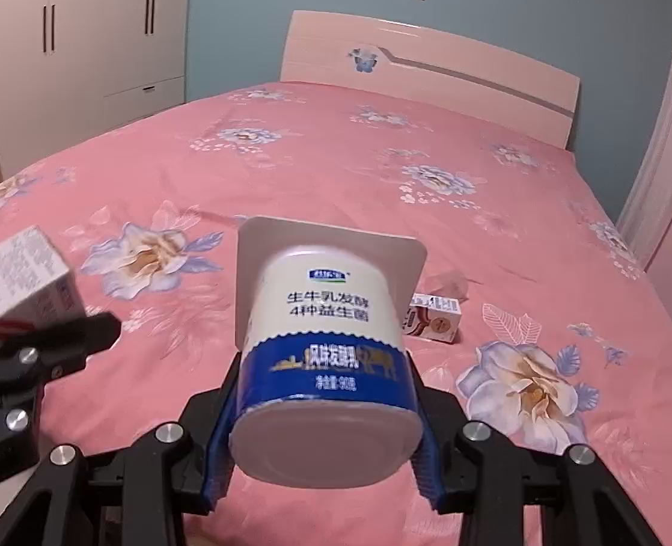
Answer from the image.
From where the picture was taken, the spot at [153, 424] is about 12.0in away.
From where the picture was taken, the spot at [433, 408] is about 3.4in away.
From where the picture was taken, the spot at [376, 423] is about 2.9in away.
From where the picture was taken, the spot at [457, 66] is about 69.8in away.
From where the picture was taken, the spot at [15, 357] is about 3.3in away.
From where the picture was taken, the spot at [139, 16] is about 67.5in away.
